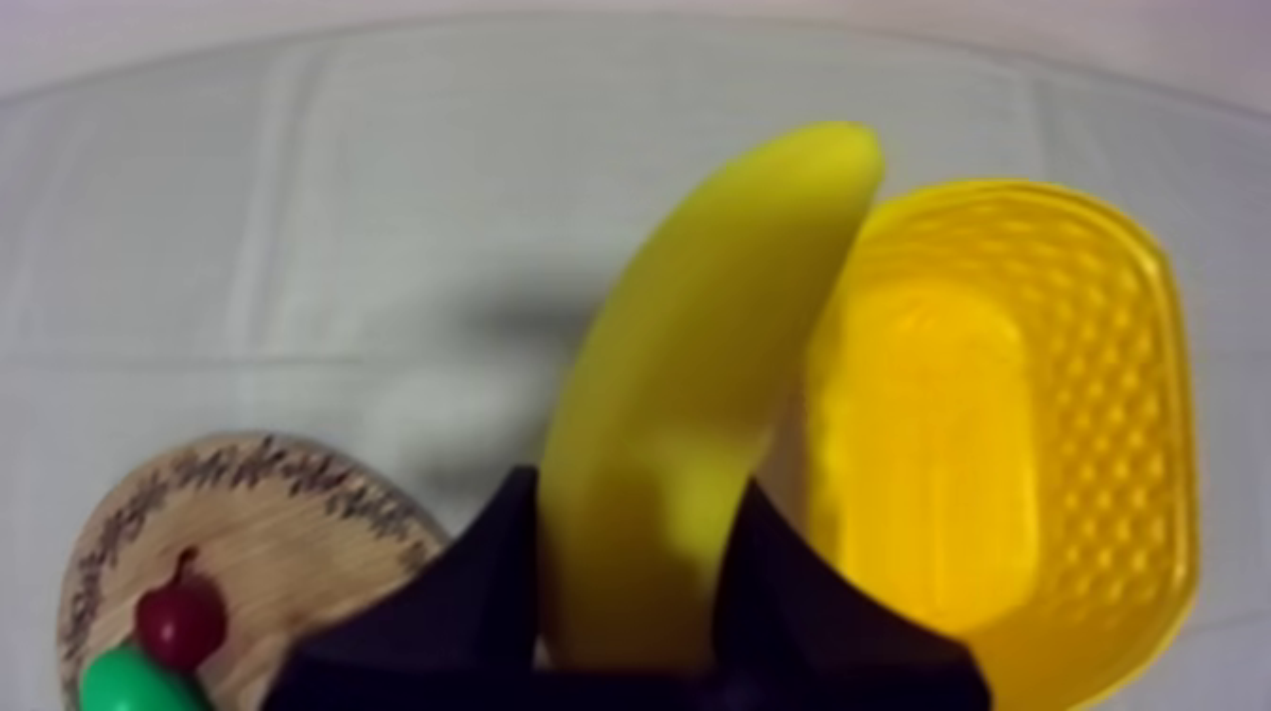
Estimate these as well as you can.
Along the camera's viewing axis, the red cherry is 291 mm out.
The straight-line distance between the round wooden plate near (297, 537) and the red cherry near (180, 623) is 79 mm.
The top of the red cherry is 43 mm above the table.
